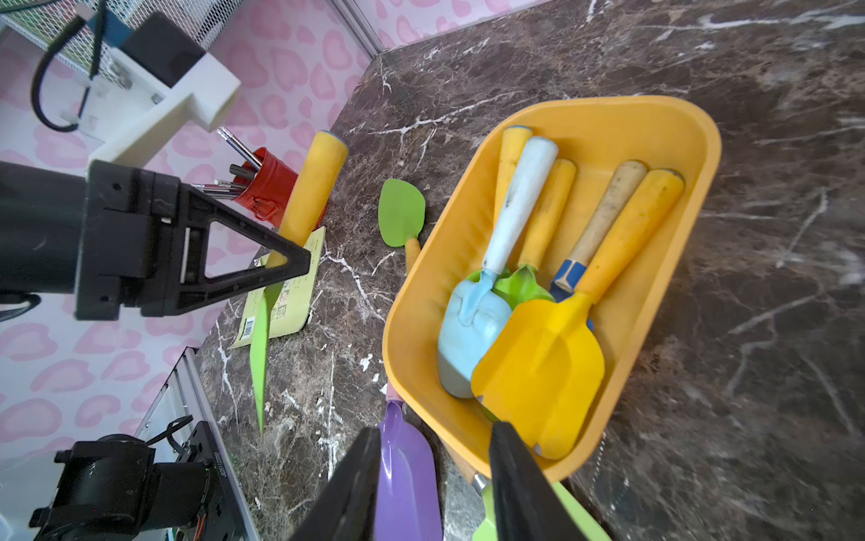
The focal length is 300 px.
Using top-left origin pixel coordinates, which of the yellow plastic shovel @ (539, 373) or the purple shovel @ (407, 502) has the maximum vertical coordinate? Answer: the purple shovel
Which of the yellow plastic shovel @ (539, 373) or the purple shovel @ (407, 502) would a wiper moving downward from the image's top border reach sooner? Answer: the yellow plastic shovel
Looking through the wrist camera, on which side of the gripper would you find the yellow plastic shovel @ (539, 373): right or left? Answer: right
A guess about which side of the purple shovel @ (407, 502) the yellow plastic shovel @ (539, 373) is on turned out correct. Which side was guessed, right or left? Answer: right
